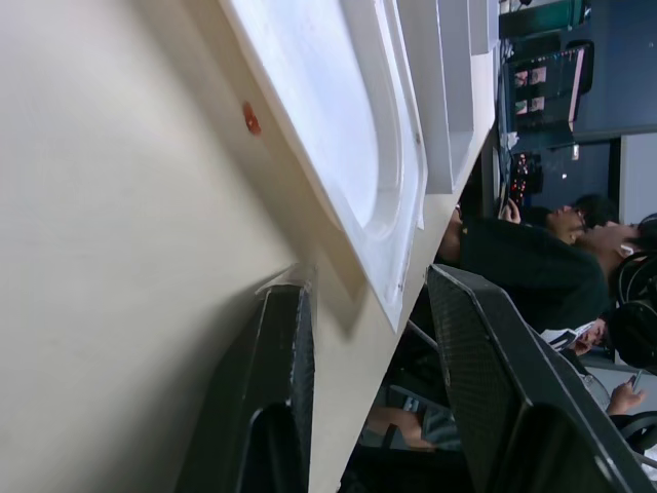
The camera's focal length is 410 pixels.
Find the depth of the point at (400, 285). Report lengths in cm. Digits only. 14.5
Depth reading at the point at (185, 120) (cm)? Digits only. 7.3
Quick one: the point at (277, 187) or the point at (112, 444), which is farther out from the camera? point at (277, 187)
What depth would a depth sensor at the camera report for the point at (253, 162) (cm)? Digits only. 8.8
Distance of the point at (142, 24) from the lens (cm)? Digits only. 6.5
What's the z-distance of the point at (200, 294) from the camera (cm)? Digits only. 7.7
